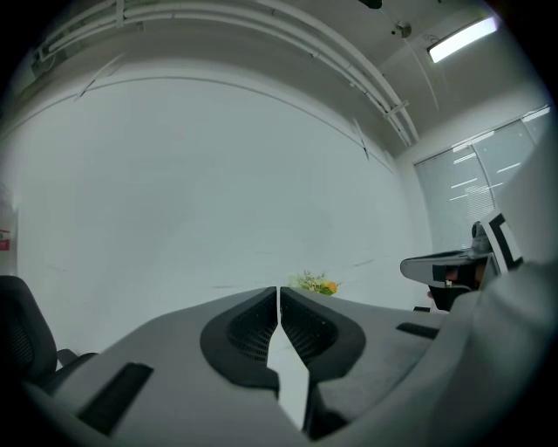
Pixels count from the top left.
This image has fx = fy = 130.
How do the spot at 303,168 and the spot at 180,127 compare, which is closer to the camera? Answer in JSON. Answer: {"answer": "spot at 180,127"}
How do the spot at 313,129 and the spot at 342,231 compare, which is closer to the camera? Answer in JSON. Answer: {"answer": "spot at 342,231"}
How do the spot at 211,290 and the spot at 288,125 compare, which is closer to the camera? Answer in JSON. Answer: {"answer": "spot at 211,290"}
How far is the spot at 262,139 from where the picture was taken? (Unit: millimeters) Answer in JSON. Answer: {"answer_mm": 592}
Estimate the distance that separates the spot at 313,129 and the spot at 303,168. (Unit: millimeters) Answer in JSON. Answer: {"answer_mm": 417}
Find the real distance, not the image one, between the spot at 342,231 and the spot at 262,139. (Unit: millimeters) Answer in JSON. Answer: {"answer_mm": 645}
